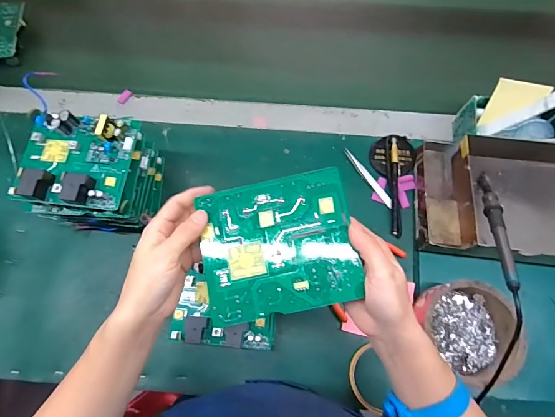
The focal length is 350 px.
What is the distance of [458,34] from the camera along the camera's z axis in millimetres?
749

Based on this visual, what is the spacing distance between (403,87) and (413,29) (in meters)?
0.114

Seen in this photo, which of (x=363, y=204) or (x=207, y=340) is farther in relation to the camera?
(x=363, y=204)

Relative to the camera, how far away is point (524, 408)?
0.450m

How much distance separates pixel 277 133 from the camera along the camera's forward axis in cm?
56.3

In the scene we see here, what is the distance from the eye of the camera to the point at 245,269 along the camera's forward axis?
0.978 ft

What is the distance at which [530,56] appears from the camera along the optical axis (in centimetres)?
75.2

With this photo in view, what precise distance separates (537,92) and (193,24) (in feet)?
1.910

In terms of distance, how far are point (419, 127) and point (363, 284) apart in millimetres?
378

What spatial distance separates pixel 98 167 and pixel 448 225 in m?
0.453

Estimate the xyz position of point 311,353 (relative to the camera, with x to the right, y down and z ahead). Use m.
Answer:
(0.046, 0.196, 0.472)

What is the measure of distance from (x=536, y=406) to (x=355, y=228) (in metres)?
0.391

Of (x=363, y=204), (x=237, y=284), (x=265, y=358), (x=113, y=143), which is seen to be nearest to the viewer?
(x=237, y=284)

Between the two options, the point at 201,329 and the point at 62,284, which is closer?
the point at 201,329

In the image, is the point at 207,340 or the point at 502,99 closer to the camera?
the point at 207,340

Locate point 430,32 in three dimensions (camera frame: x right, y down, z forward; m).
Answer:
(0.323, -0.372, 0.739)

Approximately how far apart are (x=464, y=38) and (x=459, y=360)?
658 mm

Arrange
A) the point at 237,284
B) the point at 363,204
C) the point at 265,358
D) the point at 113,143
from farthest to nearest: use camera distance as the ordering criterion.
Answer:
the point at 363,204
the point at 265,358
the point at 113,143
the point at 237,284

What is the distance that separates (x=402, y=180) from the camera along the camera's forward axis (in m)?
0.535

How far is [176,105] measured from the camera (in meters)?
0.578

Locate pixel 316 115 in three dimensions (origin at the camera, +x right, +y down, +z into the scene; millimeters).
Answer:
(64, -151, 571)

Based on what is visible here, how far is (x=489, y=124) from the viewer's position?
0.516 meters

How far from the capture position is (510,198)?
52.0 centimetres
